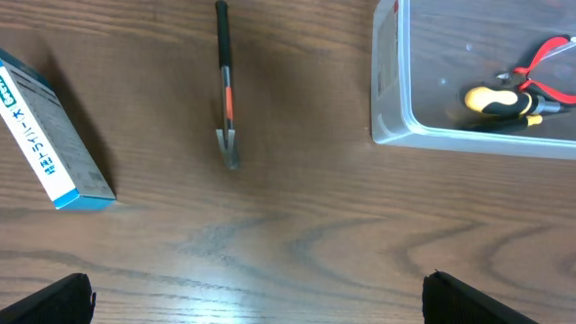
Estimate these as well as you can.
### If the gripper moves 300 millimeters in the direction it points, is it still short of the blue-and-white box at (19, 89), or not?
No.

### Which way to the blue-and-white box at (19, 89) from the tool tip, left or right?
I'd say left.

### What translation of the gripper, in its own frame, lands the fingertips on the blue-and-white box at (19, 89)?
The gripper should go 200 millimeters to the left, 24 millimeters up and 186 millimeters forward.

